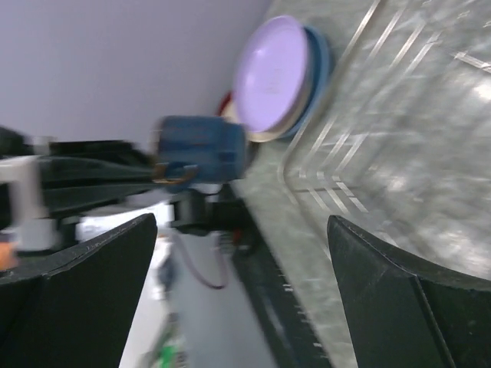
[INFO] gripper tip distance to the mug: 13.5 cm
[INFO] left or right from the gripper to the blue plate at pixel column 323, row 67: Right
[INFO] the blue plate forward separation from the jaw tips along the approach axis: 34.8 cm
